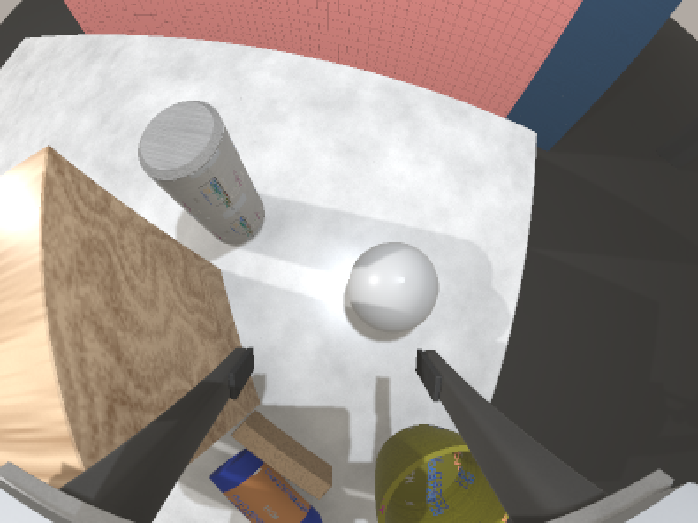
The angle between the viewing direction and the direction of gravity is 13 deg.
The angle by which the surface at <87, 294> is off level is 90 deg.
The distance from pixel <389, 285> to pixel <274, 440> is 14.0 centimeters.
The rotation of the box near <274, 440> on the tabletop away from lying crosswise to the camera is 37 deg.
